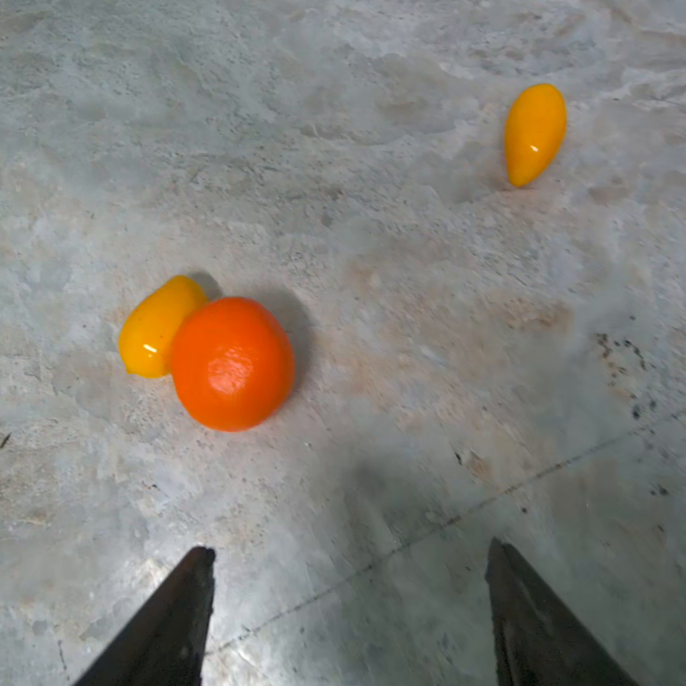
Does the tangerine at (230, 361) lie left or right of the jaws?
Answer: Left
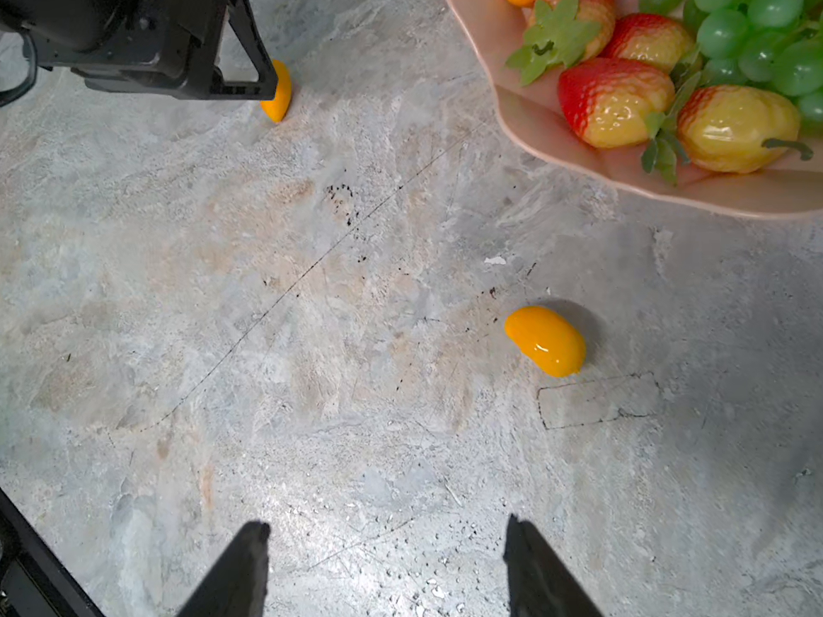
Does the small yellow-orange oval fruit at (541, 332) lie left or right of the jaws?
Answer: Right
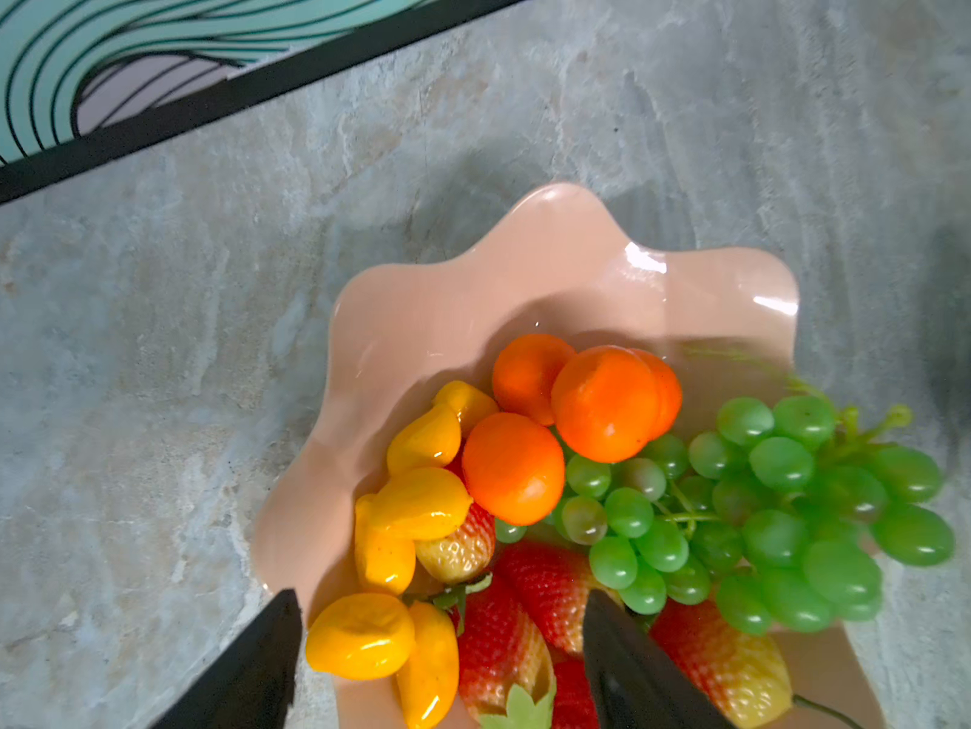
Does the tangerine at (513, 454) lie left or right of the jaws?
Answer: Right
